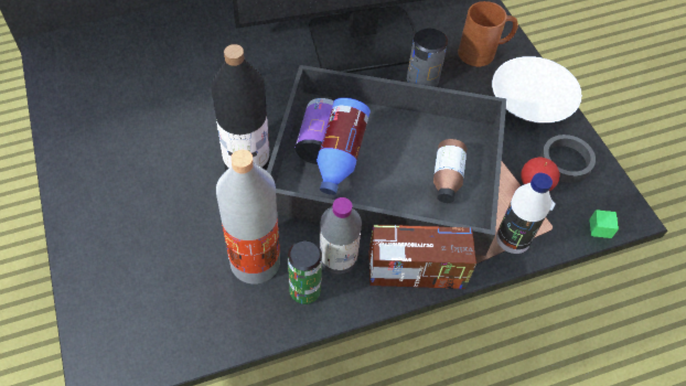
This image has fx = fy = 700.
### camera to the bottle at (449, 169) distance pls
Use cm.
Estimated at 127 centimetres.

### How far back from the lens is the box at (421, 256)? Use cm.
The depth is 113 centimetres.

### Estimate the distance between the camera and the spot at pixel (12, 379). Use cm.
174 centimetres.

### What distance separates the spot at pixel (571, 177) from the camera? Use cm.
It's 132 centimetres away.

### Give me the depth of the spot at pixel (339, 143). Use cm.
About 121 centimetres.

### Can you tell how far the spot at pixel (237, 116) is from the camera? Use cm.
Maybe 113 centimetres.

